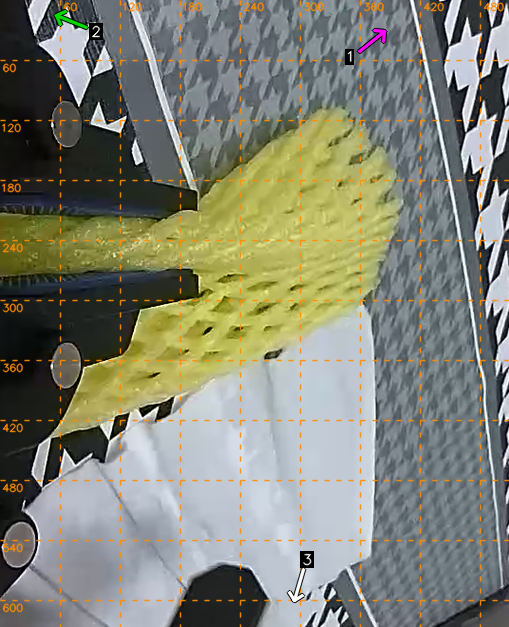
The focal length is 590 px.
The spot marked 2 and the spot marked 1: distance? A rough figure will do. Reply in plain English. Close to 109 mm.
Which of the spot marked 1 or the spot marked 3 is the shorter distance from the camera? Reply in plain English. That's the spot marked 1.
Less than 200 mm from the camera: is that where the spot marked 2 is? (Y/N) Y.
